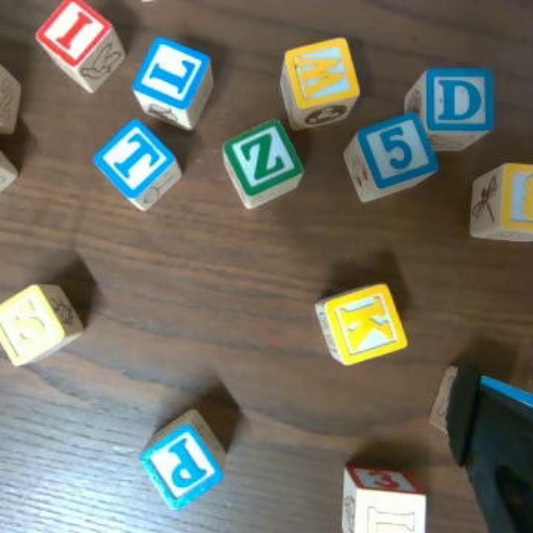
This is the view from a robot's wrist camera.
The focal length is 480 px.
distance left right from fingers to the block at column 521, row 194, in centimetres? right by 14.6 cm
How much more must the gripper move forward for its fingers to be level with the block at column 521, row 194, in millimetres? around 137 mm
